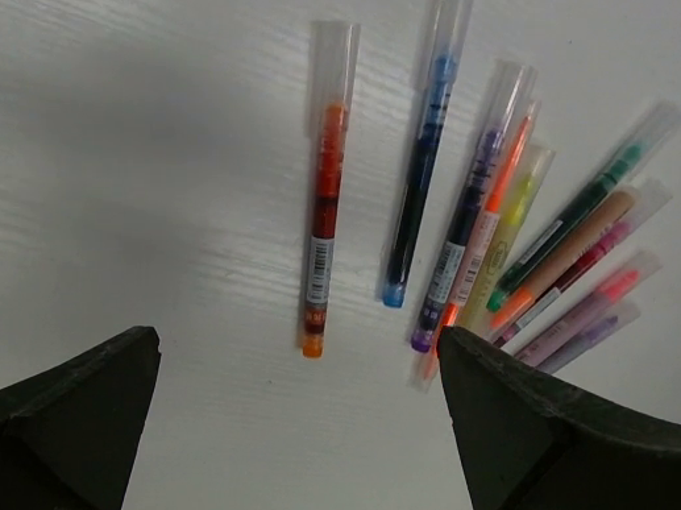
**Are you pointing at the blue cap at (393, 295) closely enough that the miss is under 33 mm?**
No.

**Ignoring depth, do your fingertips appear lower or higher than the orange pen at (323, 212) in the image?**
Lower.

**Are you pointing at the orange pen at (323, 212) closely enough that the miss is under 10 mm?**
No.

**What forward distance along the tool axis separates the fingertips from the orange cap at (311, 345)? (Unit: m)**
About 0.043 m.

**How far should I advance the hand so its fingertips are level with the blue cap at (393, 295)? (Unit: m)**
About 0.065 m.

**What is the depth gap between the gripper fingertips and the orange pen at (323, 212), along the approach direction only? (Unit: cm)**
About 7.3 cm.

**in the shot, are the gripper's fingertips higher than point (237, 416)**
Yes.

